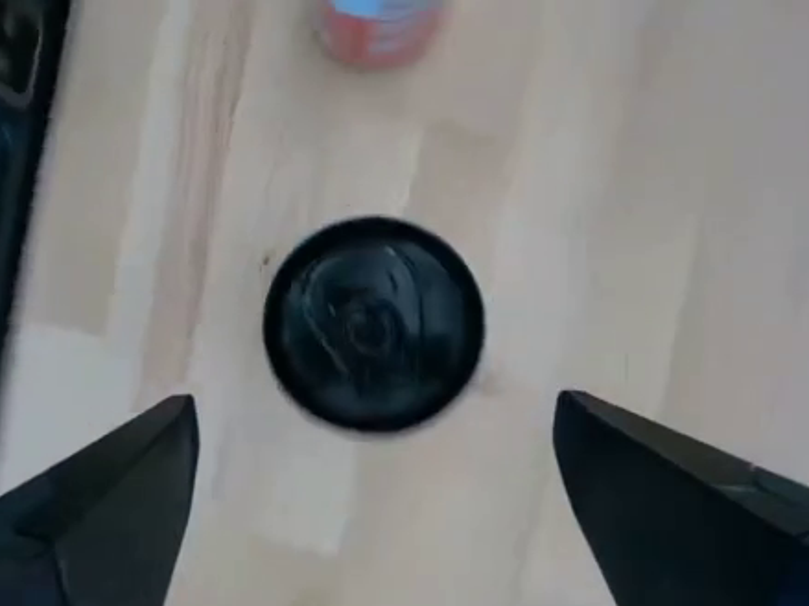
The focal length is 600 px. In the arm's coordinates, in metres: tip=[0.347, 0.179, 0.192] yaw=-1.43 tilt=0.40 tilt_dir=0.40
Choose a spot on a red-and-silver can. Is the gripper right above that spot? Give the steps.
Red-and-silver can: pixel (376, 30)
Where the gripper would land: (378, 409)
Error right in the image ~ -0.001 m
Error up in the image ~ 0.147 m
Image right, in the arm's axes = (cos(yaw), sin(yaw)) = (cos(-1.43), sin(-1.43)) = (0.140, -0.990)
Image up, in the arm's axes = (-sin(yaw), cos(yaw)) = (0.990, 0.140)
Move = error right * image right + error up * image up = -0.001 * (0.140, -0.990) + 0.147 * (0.990, 0.140) = (0.145, 0.022) m
Goal = tip + move = (0.347, 0.179) + (0.145, 0.022) = (0.492, 0.201) m
Distance to move = sqrt(0.145**2 + 0.022**2) = 0.147 m
Lined up (within 0.02 m)? 0.147 >= 0.02, so no
